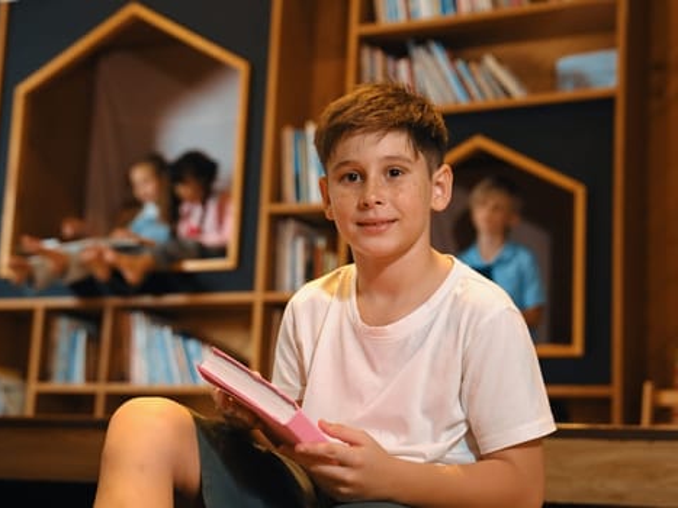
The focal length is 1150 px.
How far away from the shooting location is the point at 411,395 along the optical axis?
1.41 meters

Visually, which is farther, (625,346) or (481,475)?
(625,346)

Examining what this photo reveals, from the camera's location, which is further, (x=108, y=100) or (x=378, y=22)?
(x=108, y=100)

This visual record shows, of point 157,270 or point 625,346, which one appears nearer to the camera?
point 625,346

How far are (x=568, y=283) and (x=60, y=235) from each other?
201 cm

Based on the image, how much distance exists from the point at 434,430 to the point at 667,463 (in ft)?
2.23

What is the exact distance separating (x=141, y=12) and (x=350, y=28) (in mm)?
859

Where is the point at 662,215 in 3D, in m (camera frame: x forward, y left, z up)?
(3.51, -0.99, 0.12)

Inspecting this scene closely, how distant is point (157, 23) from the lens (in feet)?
13.5

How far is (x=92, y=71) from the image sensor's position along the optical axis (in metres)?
4.49

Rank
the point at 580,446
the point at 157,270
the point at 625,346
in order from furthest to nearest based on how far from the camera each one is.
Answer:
1. the point at 157,270
2. the point at 625,346
3. the point at 580,446

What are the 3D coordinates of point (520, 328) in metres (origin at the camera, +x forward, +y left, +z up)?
(1.40, -0.22, -0.09)

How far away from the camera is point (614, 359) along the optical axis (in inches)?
126

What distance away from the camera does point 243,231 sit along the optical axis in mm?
3816

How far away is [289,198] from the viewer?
374cm

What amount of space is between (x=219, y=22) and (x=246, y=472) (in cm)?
287

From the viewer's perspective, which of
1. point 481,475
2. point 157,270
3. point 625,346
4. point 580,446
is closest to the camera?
point 481,475

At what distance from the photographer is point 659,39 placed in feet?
11.8

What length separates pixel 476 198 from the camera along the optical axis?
140 inches

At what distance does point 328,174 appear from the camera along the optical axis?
147cm

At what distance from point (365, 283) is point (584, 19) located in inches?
91.0

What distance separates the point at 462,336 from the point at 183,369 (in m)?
2.52

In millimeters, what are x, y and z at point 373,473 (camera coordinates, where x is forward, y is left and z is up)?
(1276, -39, -244)
